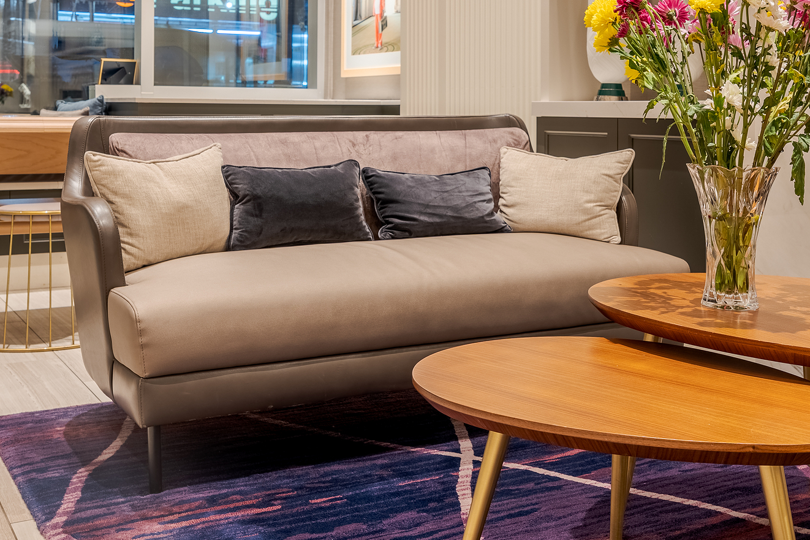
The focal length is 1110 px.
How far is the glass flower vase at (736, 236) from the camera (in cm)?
207.8
